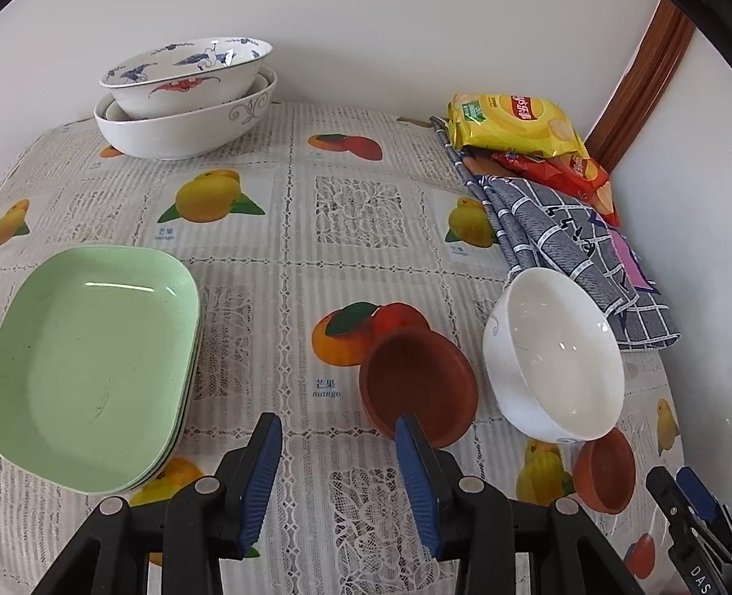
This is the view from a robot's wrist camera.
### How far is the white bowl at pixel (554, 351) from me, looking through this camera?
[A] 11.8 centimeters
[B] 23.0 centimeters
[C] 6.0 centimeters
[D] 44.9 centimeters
B

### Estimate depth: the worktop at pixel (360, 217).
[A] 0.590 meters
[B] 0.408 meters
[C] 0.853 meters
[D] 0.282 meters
D

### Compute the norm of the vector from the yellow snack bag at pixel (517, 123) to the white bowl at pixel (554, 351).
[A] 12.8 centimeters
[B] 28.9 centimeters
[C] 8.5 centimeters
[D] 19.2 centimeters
B

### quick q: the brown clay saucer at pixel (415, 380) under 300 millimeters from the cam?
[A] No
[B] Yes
B

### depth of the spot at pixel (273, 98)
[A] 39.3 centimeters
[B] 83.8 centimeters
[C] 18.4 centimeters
A

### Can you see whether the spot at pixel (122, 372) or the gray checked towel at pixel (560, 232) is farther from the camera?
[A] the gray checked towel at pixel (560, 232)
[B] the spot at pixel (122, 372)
A

